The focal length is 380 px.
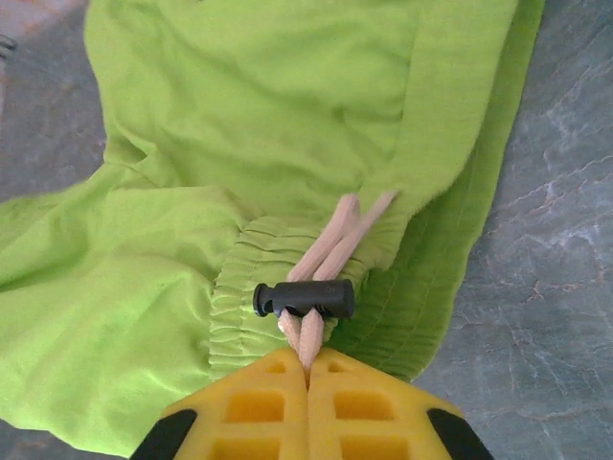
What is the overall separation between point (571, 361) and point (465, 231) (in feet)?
0.29

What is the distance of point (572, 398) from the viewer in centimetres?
20.1

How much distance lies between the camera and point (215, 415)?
0.06 metres

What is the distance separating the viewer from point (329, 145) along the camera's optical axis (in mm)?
266

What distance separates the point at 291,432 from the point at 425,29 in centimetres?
23.6

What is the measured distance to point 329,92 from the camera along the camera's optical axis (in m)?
0.27

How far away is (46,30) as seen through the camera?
1.843ft

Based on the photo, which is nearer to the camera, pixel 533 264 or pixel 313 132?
pixel 533 264

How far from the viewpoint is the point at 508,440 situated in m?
0.21

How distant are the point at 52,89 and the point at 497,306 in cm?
62.3

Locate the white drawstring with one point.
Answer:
[330, 241]

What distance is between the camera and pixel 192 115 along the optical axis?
0.32 meters

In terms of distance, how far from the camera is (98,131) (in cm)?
46.0

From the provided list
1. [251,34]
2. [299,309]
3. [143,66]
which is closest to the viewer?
[299,309]

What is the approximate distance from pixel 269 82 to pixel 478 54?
148mm

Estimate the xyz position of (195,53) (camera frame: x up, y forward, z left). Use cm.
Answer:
(15.1, 32.3, 10.0)

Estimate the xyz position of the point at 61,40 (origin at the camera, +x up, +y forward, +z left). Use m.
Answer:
(0.268, 0.534, 0.358)

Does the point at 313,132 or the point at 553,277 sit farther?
the point at 313,132
